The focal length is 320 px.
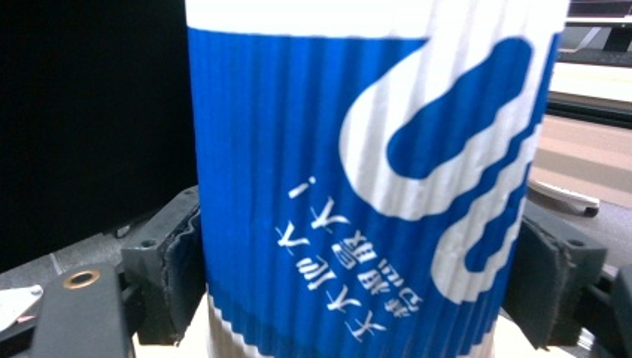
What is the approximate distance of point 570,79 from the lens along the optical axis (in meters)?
1.040

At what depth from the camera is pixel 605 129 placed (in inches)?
42.06

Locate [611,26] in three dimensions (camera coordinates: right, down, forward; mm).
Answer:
(1158, -599, 1256)

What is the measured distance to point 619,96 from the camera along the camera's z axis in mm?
972

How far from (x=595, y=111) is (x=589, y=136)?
0.367 m

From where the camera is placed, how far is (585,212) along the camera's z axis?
160.9 cm

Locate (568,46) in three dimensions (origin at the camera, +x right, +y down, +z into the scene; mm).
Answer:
(1246, -652, 1574)

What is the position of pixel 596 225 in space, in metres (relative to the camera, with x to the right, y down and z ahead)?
(1.343, 0.219, 1.526)

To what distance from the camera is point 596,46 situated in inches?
58.15

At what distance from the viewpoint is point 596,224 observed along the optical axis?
1533 mm

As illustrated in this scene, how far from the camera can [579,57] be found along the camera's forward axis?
1.282m

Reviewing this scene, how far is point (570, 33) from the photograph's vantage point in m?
1.561

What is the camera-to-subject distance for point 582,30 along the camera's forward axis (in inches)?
60.05
